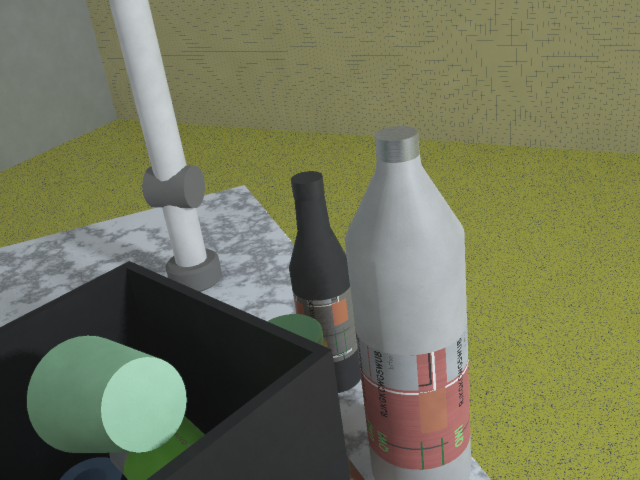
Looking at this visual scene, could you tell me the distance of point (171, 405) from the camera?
1.522 ft

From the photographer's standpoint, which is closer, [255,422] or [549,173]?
[255,422]

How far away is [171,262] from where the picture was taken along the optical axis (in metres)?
0.947

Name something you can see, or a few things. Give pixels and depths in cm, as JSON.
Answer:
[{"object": "cup", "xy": [104, 398], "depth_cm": 43.3}]

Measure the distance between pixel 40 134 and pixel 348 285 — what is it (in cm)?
393.8

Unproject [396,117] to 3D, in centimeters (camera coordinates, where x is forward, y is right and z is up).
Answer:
(359.0, 39.9, 63.9)

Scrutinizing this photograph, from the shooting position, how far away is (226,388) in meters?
0.611

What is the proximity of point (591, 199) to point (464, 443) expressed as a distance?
2384mm

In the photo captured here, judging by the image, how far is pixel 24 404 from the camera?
1.972ft

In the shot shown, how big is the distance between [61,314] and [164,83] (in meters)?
0.340

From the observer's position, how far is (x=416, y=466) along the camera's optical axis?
1.826 ft

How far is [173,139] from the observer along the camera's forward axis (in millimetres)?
855

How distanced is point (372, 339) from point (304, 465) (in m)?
0.104

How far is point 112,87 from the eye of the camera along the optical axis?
4540 millimetres

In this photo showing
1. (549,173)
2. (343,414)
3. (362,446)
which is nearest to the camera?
(362,446)

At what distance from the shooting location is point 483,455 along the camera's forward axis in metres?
1.615

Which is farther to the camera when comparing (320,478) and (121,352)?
(320,478)

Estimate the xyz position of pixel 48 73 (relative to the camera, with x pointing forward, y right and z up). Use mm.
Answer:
(4144, -1636, 1003)
